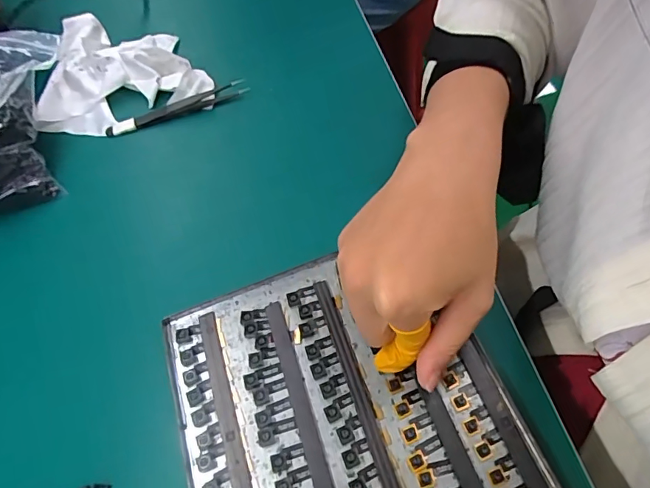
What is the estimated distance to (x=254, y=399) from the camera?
27.6 cm

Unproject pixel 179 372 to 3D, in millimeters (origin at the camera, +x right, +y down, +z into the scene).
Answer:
(-89, 79, 292)

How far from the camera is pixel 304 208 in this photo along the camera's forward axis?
529 mm

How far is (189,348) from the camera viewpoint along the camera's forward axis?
300mm

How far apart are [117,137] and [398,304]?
0.317 metres

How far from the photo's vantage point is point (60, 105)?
43.8cm

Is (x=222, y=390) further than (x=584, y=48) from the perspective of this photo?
Yes

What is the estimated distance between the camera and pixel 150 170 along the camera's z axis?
0.428m

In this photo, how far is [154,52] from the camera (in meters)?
0.418

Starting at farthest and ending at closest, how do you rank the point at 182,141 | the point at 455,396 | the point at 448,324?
the point at 182,141, the point at 455,396, the point at 448,324

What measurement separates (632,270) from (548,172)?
0.342 feet

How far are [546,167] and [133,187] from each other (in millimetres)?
344

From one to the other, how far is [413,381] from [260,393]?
0.091 metres

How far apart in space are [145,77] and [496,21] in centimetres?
30.7

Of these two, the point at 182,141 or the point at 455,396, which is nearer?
the point at 455,396

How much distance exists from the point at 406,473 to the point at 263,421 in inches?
3.32

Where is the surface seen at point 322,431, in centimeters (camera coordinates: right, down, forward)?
(-0.1, 10.6, 26.4)

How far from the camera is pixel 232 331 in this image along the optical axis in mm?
303

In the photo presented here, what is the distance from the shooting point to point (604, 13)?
0.206m

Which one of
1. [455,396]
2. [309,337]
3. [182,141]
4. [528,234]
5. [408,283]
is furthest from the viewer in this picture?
[182,141]

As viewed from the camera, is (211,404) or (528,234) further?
(528,234)

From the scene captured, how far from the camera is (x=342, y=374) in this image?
27.8 cm

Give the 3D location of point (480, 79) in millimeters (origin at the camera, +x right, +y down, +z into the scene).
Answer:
(90, -94, 256)
